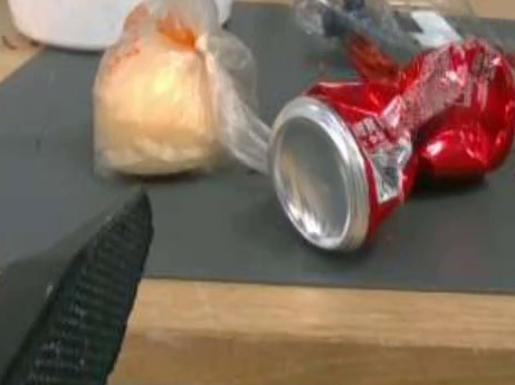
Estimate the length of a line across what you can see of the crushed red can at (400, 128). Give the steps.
Physical size ≈ 13.2 cm
Edge pixels: (278, 199), (509, 66)
Size in the image = √((509 - 278)² + (199 - 66)²) = 267 px
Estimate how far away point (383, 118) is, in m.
0.236
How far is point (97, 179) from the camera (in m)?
0.283
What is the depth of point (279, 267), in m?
0.240
